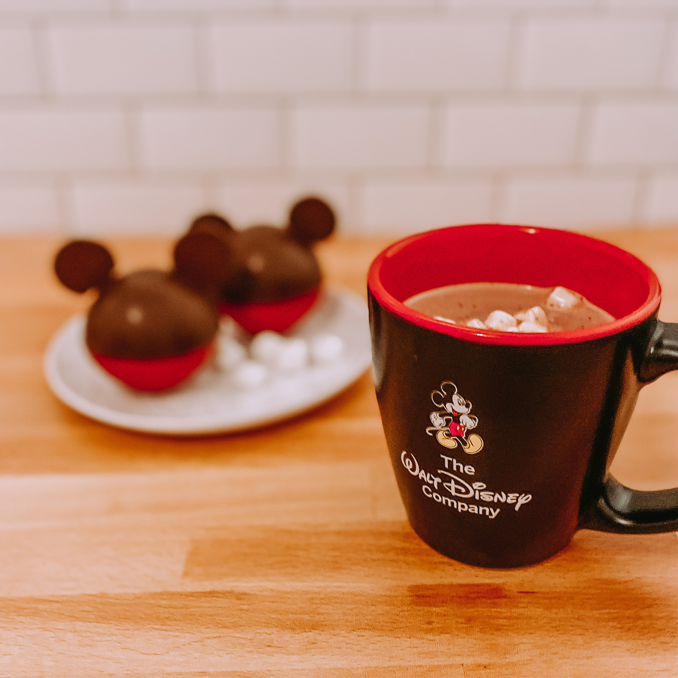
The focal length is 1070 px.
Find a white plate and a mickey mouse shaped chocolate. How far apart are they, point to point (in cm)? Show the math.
White plate: pixel (212, 381), depth ≈ 58.8 cm
Mickey mouse shaped chocolate: pixel (149, 310), depth ≈ 54.3 cm
Gap in the image plane ≈ 4.7 cm
Depth gap = 58.8 - 54.3 = 4.5 cm
Total distance = √(gap in the image plane² + depth gap²) = √(4.7² + 4.5²) = 6.5 cm
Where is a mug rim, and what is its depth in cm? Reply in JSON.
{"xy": [516, 337], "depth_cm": 39.6}
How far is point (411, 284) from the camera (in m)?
0.475
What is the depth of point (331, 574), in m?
0.457
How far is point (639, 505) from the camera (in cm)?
43.8
